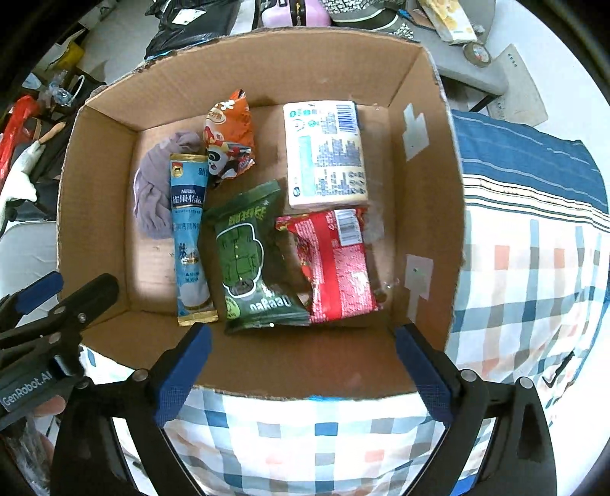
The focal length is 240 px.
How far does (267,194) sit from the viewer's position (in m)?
0.232

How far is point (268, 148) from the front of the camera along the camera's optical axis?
0.237m

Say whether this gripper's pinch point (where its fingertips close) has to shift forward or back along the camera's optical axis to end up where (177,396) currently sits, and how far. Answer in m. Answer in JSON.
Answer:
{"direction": "back", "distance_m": 0.062}

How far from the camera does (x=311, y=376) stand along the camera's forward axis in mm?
164

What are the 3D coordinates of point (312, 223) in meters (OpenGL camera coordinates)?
(0.008, 0.033, -0.223)

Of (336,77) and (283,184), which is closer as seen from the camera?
(336,77)

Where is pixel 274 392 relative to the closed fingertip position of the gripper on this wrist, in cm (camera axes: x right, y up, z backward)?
(-2.1, -5.8, -1.7)

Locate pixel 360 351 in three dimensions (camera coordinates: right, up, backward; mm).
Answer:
(52, -86, -200)

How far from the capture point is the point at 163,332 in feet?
0.695

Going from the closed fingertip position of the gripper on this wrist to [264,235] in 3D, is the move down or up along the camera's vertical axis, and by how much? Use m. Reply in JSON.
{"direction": "up", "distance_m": 0.057}

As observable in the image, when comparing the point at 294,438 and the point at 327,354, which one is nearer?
the point at 327,354

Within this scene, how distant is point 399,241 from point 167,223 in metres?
0.241

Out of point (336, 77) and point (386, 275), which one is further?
point (386, 275)

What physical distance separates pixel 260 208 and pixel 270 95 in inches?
4.81

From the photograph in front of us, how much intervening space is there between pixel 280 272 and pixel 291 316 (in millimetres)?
47

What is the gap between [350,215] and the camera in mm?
222

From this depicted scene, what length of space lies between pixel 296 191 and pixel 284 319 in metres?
0.115

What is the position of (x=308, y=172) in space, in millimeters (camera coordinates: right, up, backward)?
(5, 77, -202)

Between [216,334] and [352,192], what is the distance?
193 mm

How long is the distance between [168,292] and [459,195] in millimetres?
308

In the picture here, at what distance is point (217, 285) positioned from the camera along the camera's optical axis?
0.248 meters

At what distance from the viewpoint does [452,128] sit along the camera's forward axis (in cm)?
12.1

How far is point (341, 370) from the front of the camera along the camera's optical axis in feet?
0.558

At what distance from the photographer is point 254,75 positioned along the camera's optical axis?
0.541 feet

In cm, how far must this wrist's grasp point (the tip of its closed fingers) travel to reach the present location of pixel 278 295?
8.0
